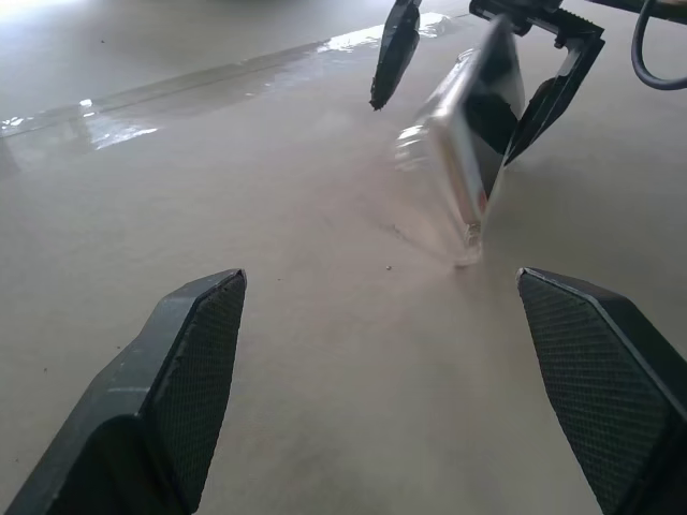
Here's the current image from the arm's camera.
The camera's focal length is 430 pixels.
(1) What is the depth value of the white smartphone at (462,161)?
Solution: 16.2cm from the camera.
(2) Depth of the surface at (592,438) from the viewer?
Solution: 7.2cm or so.
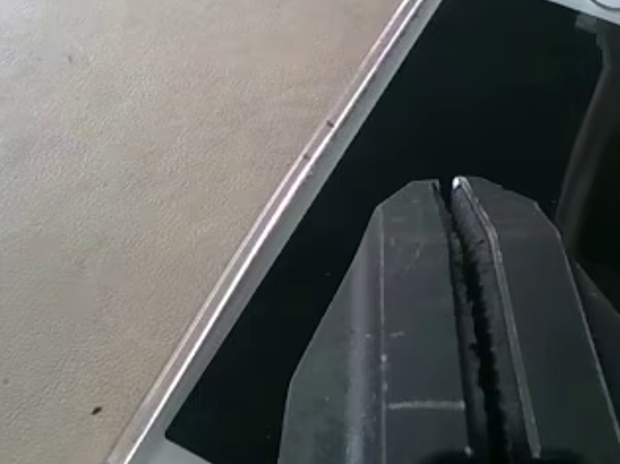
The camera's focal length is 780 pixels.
(3) What is the depth value of the surface at (69,301)?
Solution: 11.3cm from the camera.
(4) Depth of the surface at (150,394) from the viewer?
Solution: 10.4cm or so.
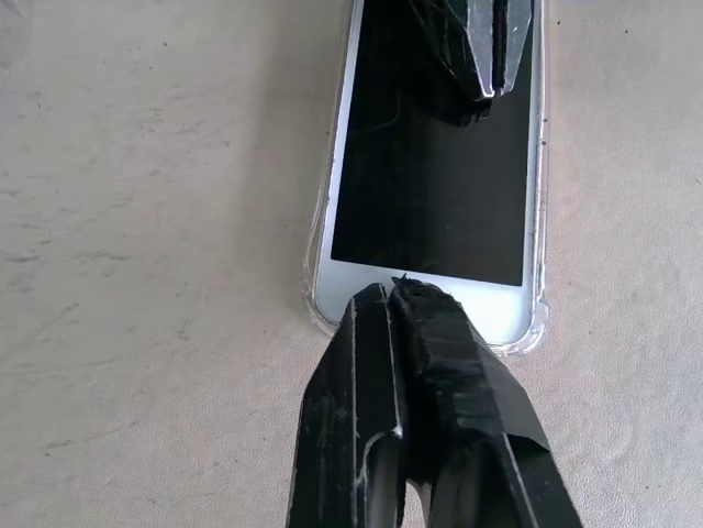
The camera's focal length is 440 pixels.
(5) What is the depth value of the surface at (406,373)?
Solution: 6.6cm from the camera.
(6) Depth of the dark screen at (439,165) from the viewer?
Solution: 11.6cm or so.
